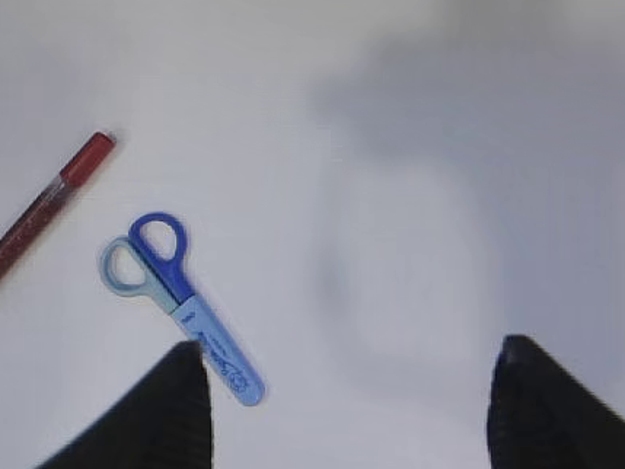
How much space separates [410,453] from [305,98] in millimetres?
201

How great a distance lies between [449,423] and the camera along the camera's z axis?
1.234ft

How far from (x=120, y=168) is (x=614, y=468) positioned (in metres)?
0.379

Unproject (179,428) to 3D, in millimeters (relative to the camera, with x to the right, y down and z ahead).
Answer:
(-18, 27, 101)

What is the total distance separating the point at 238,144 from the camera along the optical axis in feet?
1.337

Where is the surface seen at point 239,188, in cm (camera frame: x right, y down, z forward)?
(-4.1, -2.6, 40.6)

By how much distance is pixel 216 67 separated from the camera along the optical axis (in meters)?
0.412

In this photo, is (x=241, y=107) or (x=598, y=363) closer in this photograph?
(x=598, y=363)

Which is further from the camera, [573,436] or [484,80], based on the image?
[484,80]

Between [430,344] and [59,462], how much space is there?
1.021 feet

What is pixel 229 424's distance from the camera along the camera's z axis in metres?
0.402

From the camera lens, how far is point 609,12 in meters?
0.366

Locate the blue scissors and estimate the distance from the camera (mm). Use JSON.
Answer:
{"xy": [182, 306], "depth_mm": 403}

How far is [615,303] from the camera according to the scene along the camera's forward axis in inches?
14.18

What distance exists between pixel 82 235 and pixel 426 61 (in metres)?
0.221

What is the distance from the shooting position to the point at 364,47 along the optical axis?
39.4cm

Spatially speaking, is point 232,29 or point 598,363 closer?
point 598,363

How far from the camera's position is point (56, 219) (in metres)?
0.429
